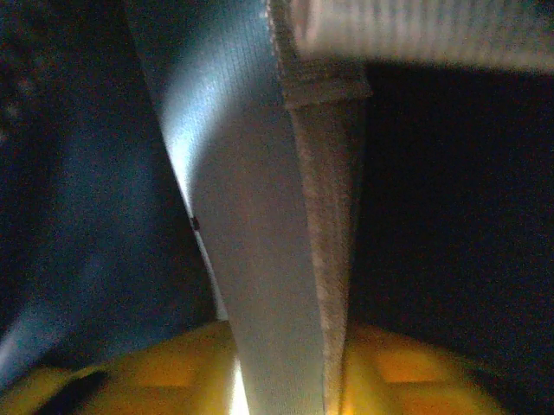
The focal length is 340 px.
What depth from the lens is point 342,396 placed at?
72 mm

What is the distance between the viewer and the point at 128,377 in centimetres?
6.3

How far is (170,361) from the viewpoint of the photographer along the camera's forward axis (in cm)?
7.0

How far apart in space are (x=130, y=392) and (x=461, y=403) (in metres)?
0.055

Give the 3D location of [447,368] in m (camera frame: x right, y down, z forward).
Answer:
(0.032, 0.030, 0.063)

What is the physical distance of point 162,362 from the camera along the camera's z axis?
7.0 centimetres

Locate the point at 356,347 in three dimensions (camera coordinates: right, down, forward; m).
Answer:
(0.017, 0.029, 0.072)

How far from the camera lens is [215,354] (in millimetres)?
70

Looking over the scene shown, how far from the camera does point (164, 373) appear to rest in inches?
2.72

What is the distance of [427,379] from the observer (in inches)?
2.49

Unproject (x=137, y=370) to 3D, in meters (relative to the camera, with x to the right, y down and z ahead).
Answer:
(-0.027, 0.031, 0.066)

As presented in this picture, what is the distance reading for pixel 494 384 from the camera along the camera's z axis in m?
0.059

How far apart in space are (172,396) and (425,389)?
0.142ft

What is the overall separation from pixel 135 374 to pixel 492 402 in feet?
0.204

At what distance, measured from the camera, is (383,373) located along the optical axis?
0.067m
